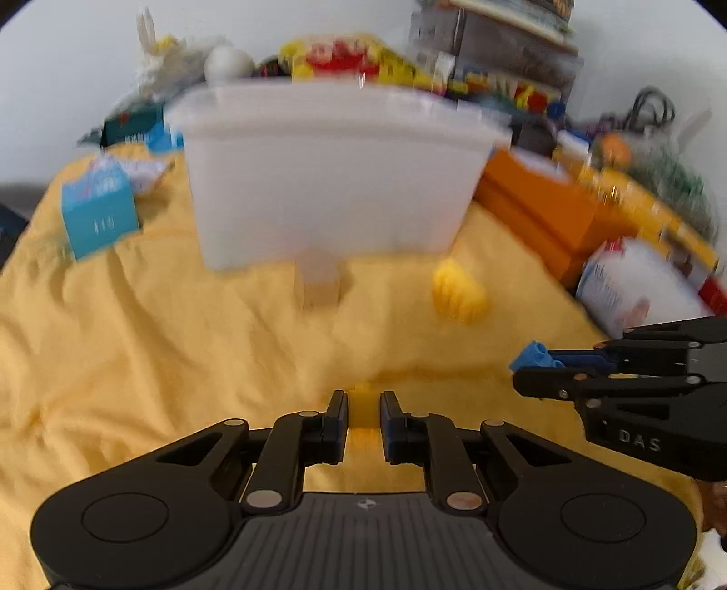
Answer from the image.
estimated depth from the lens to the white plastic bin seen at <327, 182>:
9 inches.
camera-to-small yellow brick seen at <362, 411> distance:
5 inches.
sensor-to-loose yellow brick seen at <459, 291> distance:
10 inches.
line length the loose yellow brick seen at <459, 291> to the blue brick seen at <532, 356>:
4 inches.
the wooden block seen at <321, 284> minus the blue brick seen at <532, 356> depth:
2 inches.
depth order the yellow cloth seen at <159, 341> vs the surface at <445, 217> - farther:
The surface at <445, 217>.
